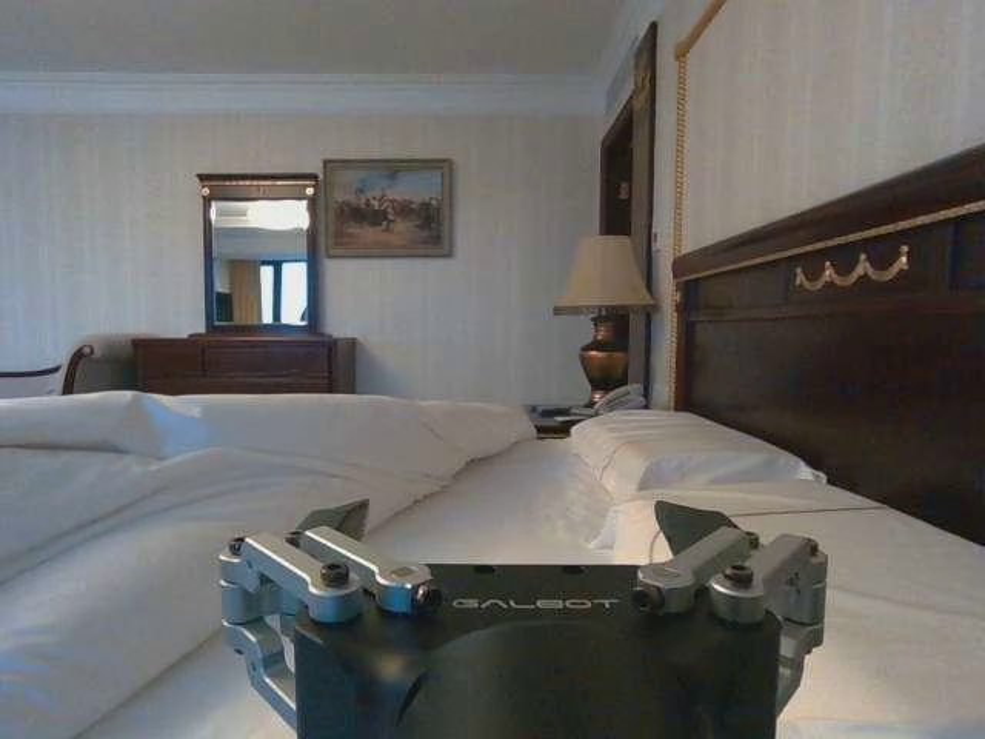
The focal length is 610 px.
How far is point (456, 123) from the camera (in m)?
3.719
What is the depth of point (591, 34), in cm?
317.2
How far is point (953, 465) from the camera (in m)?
0.880
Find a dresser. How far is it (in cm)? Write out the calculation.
Position in the image: (203, 362)
Opposite edges: (136, 365), (355, 362)
Apparent span = sqrt((355 - 136)^2 + (365 - 362)^2) = 219 px
Physical span: about 120.1 cm
Distance from the camera = focal length * physical span / apparent span = 610 * 120.1 / 219 = 334.5 cm
